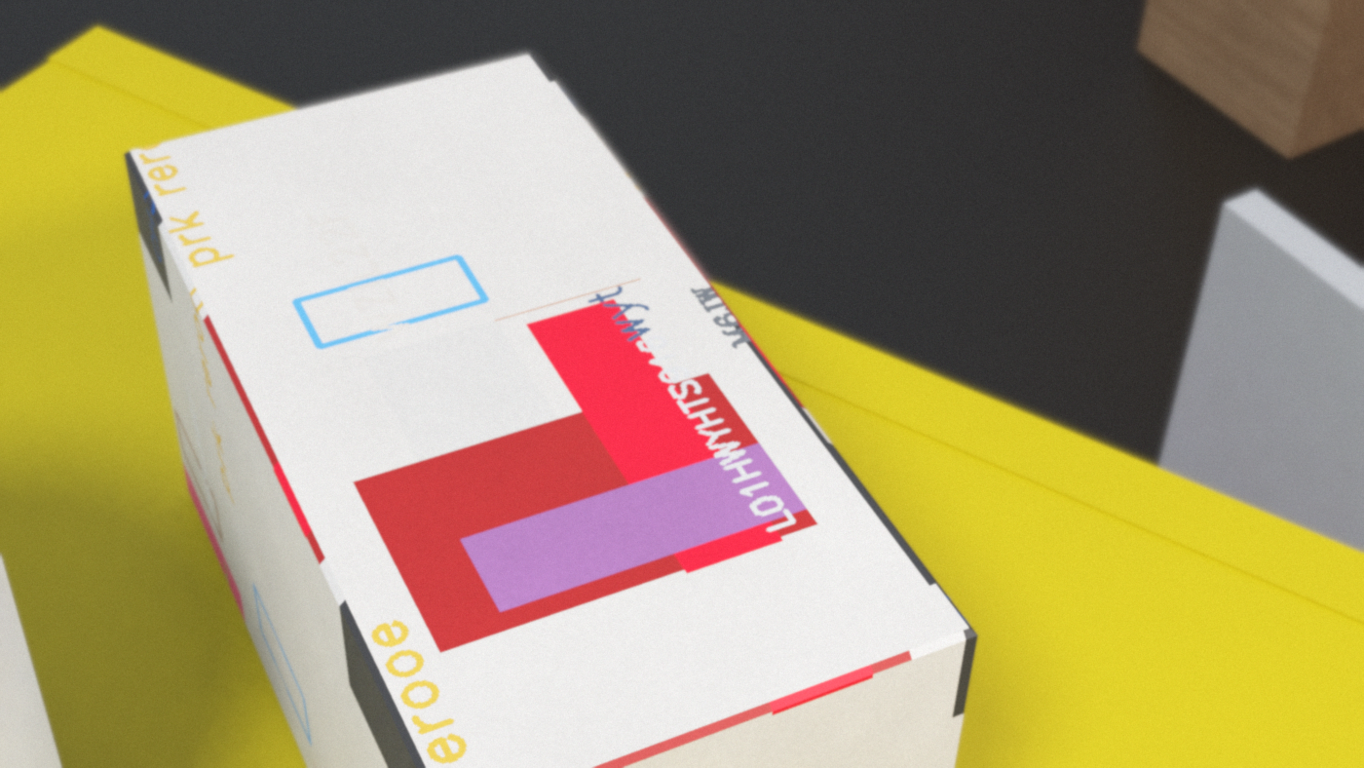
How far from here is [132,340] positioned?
370mm

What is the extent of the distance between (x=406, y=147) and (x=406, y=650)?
0.093 m

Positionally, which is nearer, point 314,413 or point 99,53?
point 314,413

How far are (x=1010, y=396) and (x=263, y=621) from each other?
2011 mm

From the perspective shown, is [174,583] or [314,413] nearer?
[314,413]

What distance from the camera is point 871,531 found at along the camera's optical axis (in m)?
0.244

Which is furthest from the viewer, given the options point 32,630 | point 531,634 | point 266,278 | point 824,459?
point 32,630

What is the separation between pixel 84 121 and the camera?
419 millimetres

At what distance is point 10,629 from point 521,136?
0.104 metres

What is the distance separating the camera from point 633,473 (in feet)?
0.822

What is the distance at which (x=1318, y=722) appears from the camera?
31.3cm

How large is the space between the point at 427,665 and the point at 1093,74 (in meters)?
2.603

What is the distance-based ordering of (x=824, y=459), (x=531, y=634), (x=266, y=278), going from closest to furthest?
(x=531, y=634), (x=824, y=459), (x=266, y=278)

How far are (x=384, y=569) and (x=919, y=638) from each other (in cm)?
6.1

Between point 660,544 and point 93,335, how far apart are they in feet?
0.546

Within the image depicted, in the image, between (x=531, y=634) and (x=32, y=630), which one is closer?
(x=531, y=634)

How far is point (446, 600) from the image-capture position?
23.5cm

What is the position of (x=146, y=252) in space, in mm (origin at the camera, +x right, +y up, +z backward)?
(-78, 19, -304)

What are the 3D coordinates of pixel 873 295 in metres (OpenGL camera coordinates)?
(0.218, 0.101, -2.388)

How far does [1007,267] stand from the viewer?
2432 millimetres

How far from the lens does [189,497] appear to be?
0.342 meters

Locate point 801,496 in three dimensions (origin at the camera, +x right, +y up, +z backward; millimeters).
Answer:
(14, -13, -248)

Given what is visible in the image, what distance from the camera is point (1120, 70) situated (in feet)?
8.989
